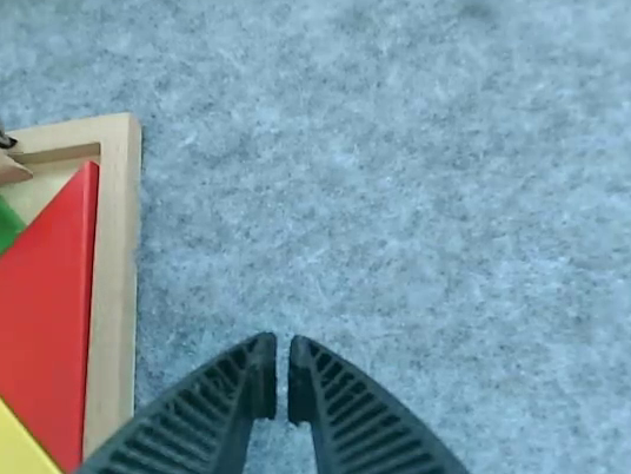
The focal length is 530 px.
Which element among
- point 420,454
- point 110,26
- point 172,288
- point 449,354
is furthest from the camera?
point 110,26

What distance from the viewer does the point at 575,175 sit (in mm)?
149

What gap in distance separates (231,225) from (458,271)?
0.228ft

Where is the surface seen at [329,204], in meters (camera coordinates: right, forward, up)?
(0.004, 0.161, 0.010)

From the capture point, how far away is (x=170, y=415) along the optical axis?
96 millimetres

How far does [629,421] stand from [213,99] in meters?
0.15

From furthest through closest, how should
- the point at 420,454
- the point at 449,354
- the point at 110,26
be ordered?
the point at 110,26, the point at 449,354, the point at 420,454

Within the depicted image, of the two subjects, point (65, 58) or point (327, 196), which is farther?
point (65, 58)

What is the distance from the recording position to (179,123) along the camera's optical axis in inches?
7.07

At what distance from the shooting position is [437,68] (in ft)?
0.55

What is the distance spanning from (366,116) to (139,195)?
7.8 cm

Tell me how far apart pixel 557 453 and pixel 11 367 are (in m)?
0.15

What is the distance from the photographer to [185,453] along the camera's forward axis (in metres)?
0.09

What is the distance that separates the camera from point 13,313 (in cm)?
16.1

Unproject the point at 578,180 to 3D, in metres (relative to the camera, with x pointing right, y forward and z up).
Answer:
(0.073, 0.149, 0.015)

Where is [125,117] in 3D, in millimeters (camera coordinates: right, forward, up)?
(-62, 175, 39)

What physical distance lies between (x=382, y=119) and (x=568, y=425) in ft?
0.33

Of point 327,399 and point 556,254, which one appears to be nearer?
point 327,399

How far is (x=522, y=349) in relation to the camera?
0.14m

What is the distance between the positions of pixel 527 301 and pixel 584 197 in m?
0.03

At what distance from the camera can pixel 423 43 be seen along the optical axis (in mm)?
170

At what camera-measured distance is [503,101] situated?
0.16 m
